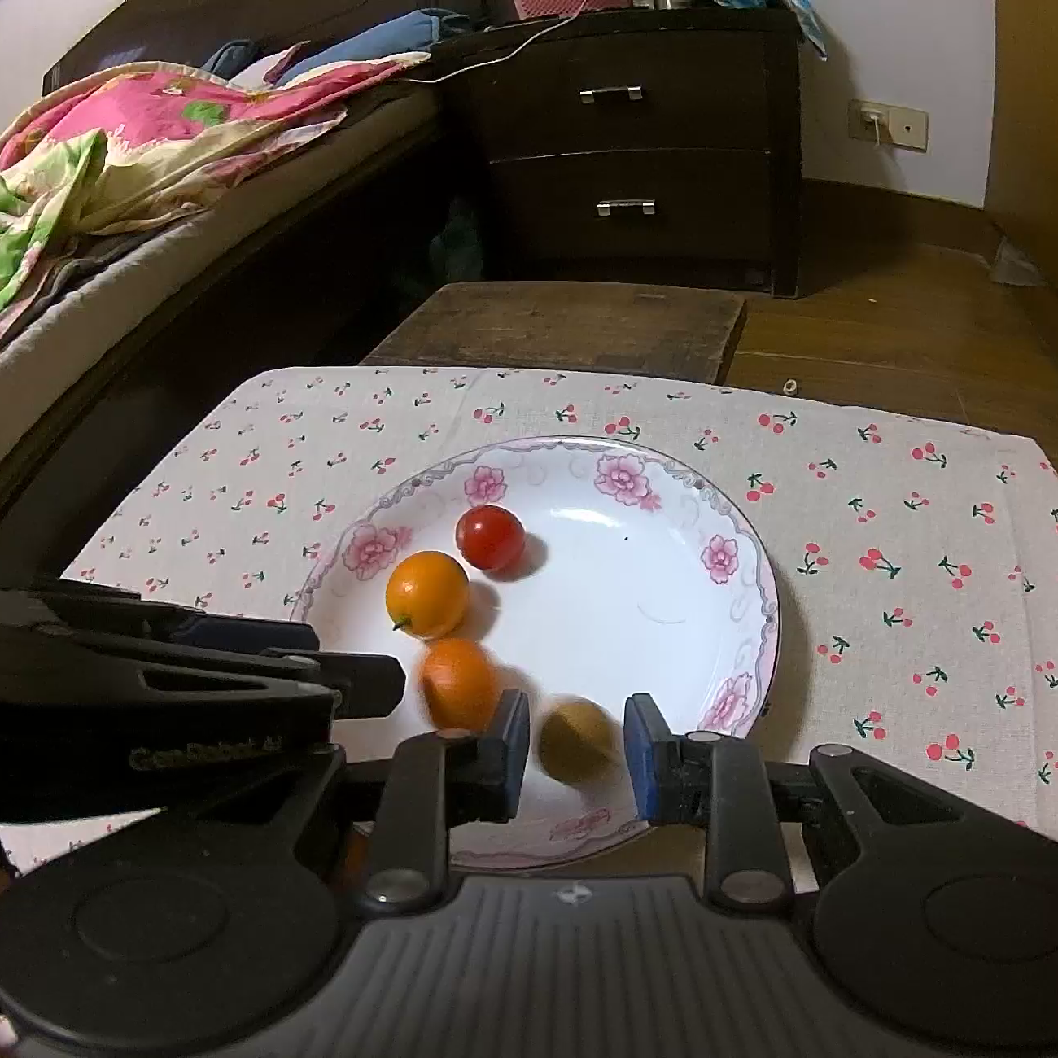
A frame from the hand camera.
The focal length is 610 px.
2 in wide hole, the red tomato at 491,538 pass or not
yes
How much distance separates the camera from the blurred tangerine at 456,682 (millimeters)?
That's 189 mm.
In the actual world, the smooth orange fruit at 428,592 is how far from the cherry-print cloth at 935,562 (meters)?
Straight line: 0.212 m.
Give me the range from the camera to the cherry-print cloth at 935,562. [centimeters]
Estimated at 23.0 cm.
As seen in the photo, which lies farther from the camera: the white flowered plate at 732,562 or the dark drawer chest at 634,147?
The more distant is the dark drawer chest.
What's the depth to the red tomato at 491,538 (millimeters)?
244 mm, roughly.
